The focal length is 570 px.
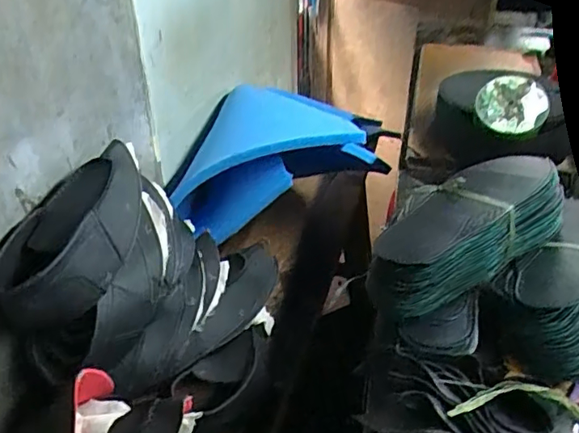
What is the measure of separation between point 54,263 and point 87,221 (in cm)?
6.6

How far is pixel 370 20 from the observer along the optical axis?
96.45 inches

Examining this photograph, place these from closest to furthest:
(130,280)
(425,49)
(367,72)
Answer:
(130,280)
(425,49)
(367,72)

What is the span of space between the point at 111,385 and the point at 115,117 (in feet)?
1.465

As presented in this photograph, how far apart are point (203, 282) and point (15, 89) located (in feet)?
1.239

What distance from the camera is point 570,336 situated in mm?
548

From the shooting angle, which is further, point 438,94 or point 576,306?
point 438,94

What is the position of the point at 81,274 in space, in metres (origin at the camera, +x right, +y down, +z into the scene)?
(-0.245, 0.068, 0.670)

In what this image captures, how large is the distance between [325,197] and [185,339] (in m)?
0.597

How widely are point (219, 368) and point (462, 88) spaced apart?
2.120 feet

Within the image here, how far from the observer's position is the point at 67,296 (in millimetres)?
671

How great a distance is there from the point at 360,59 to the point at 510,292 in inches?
85.21

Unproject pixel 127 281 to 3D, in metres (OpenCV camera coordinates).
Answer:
(-0.207, 0.083, 0.727)

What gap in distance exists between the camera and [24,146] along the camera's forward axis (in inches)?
28.76

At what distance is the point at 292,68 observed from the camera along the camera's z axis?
6.779 ft

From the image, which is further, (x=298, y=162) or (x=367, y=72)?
(x=367, y=72)

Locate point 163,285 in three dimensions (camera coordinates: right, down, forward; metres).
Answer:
(-0.173, 0.095, 0.782)

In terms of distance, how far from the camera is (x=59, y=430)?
2.719ft

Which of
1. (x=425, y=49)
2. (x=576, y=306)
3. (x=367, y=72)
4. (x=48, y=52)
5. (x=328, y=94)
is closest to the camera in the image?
(x=576, y=306)

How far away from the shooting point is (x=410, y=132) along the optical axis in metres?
1.010

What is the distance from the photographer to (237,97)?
1.300 metres

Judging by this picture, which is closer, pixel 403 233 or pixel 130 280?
pixel 403 233

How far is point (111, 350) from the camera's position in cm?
71.1
